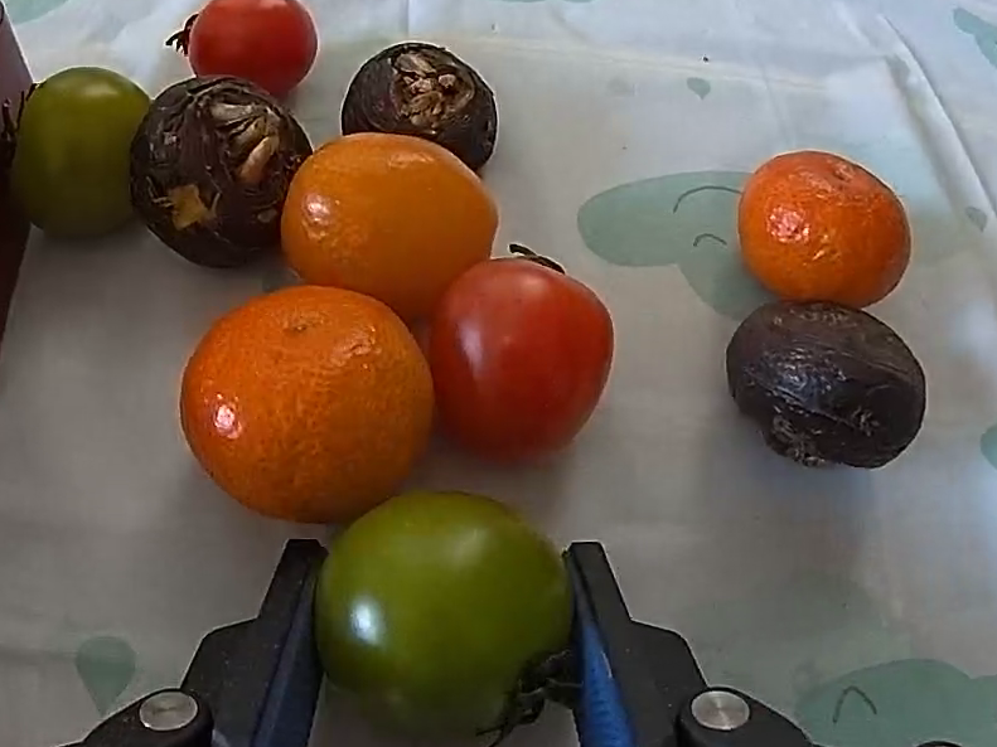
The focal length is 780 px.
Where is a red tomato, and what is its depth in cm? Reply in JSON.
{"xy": [517, 343], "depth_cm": 12.2}
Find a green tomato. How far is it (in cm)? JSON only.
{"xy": [440, 592], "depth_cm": 9.4}
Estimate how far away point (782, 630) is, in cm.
12.5
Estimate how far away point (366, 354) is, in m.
0.114
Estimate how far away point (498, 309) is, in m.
0.123
